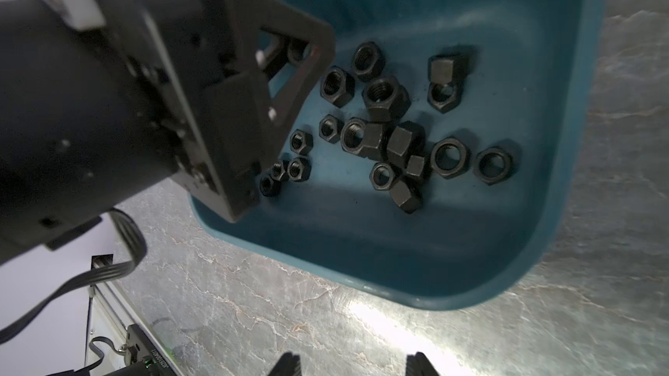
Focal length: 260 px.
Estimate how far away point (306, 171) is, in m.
0.216
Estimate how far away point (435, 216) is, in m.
0.167
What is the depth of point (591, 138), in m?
0.128
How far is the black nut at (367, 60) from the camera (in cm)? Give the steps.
True span ≈ 2.2 cm
Edges: (352, 69), (382, 53)
Span in the image = √((382 - 352)² + (69 - 53)²) = 34 px
Depth = focal length · true span / span in the image = 260 · 2.2 / 34 = 16.8 cm
